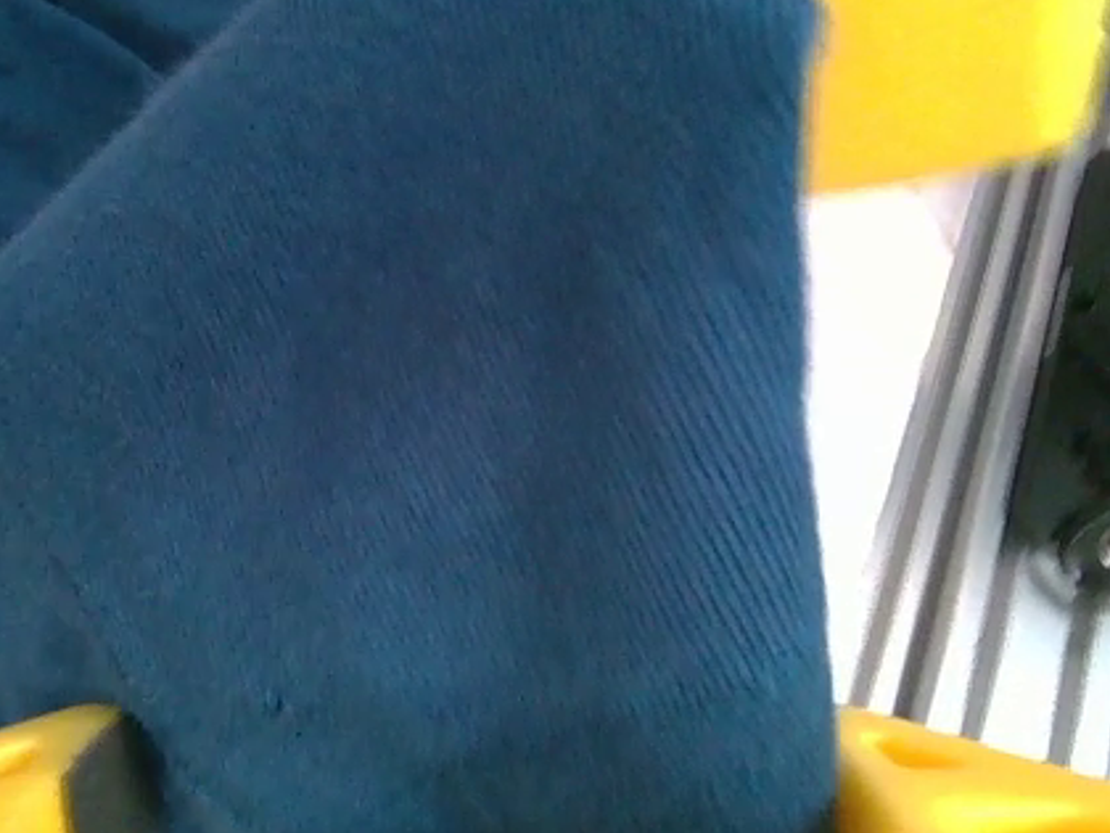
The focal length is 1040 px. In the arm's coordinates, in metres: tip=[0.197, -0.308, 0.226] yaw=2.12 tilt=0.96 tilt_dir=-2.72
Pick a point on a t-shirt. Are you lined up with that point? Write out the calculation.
T-shirt: at (387, 453)
Going straight down, the gripper lands at: (457, 758)
Offset right in the image ≈ -0.010 m
Offset up in the image ≈ 0.017 m
Image right, in the arm's axes = (cos(yaw), sin(yaw)) = (cos(2.12), sin(2.12)) = (-0.522, 0.853)
Image up, in the arm's axes = (-sin(yaw), cos(yaw)) = (-0.853, -0.522)
Move = offset right × image right + offset up × image up = -0.010 × (-0.522, 0.853) + 0.017 × (-0.853, -0.522) = (-0.009, -0.017) m
New position = tip + move = (0.197, -0.308) + (-0.009, -0.017) = (0.188, -0.325) m
Distance to move = √((-0.009)² + (-0.017)²) = 0.019 m
Lined up (within 0.02 m)? 0.019 < 0.02, so yes
